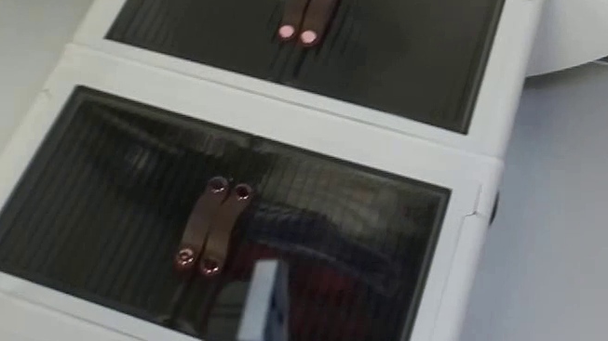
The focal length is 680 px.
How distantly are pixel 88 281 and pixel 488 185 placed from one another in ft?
1.21

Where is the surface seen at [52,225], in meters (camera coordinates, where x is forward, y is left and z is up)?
(0.644, 0.231, -0.052)

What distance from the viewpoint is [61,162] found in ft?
2.20

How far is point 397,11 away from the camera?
723 mm

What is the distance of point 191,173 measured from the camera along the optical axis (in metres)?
0.65

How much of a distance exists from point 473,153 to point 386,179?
0.09 m

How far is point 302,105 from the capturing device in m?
0.67

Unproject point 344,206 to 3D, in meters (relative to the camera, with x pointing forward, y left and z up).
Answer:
(0.621, -0.037, -0.033)

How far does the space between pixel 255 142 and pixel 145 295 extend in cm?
17.4

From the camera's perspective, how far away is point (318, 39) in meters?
0.71

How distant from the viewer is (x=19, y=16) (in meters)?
1.13

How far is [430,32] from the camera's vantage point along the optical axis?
0.71 meters

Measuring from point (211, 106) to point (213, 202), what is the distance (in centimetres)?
10.2

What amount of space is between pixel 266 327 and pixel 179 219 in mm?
522

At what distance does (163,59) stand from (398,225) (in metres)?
0.30

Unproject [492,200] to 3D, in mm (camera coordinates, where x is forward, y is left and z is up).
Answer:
(612, -171, -27)

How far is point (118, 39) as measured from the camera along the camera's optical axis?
730 mm

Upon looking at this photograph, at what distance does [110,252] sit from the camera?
0.63m
